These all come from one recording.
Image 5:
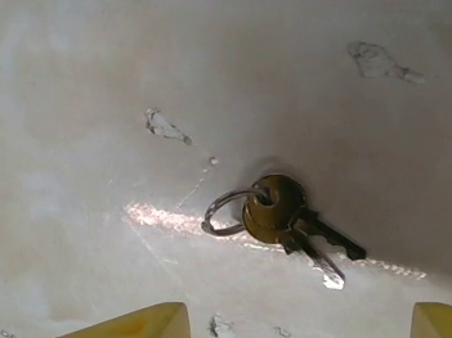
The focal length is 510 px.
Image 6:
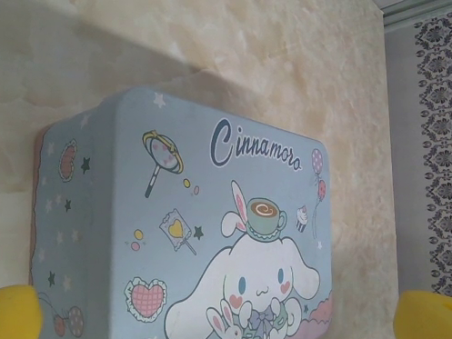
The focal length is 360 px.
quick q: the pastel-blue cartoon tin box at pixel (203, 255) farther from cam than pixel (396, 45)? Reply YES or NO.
NO.
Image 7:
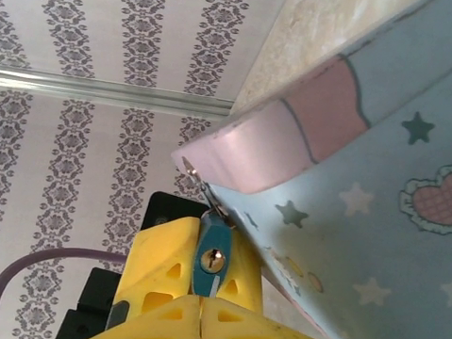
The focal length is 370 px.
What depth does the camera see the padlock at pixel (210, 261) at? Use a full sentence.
In camera coordinates, the padlock at pixel (210, 261) has a depth of 0.124 meters.
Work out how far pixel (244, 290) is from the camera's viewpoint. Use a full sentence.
Pixel (244, 290) is at a depth of 0.129 meters.
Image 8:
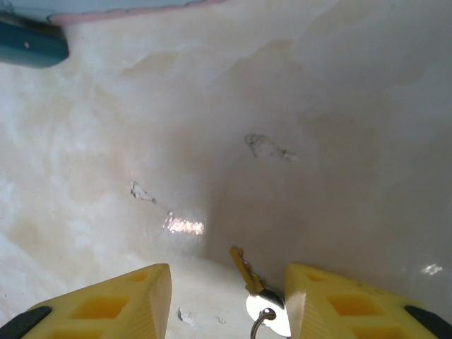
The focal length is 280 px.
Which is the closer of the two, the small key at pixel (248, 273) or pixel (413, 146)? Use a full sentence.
In the comparison between the small key at pixel (248, 273) and pixel (413, 146), the closer to the camera is pixel (413, 146).
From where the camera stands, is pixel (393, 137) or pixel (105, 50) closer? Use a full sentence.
In the comparison between pixel (393, 137) and pixel (105, 50), the closer to the camera is pixel (393, 137).
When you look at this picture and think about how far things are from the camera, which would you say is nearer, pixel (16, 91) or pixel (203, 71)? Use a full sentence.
Between pixel (16, 91) and pixel (203, 71), the lens is nearest to pixel (203, 71).
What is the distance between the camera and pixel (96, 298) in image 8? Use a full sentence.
Measured from the camera, pixel (96, 298) in image 8 is 0.071 meters away.
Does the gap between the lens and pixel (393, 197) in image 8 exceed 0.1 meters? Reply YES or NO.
NO.
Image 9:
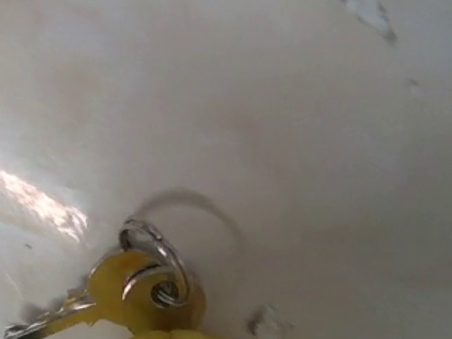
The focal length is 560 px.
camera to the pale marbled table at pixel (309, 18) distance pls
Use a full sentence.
Looking through the camera, the pale marbled table at pixel (309, 18) is about 0.082 meters away.
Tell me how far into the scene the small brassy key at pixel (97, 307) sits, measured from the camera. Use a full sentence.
The estimated depth of the small brassy key at pixel (97, 307) from the camera is 0.093 meters.
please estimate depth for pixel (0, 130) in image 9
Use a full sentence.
Seen from the camera, pixel (0, 130) in image 9 lies at a depth of 0.087 meters.
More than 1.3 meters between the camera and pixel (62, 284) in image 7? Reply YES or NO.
NO.
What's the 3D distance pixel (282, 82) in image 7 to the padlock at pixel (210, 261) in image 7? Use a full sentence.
Measured in 3D, the distance from pixel (282, 82) in image 7 to the padlock at pixel (210, 261) in image 7 is 0.409 meters.
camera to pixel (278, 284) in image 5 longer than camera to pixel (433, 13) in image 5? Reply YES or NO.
YES.
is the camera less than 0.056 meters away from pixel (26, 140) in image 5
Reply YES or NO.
NO.
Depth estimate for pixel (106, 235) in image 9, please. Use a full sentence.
Pixel (106, 235) in image 9 has a depth from the camera of 0.091 meters.
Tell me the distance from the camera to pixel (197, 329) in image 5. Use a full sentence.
The camera is separated from pixel (197, 329) in image 5 by 0.136 meters.
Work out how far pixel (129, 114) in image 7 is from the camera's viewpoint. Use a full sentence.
The camera's distance to pixel (129, 114) in image 7 comes out to 0.835 meters.
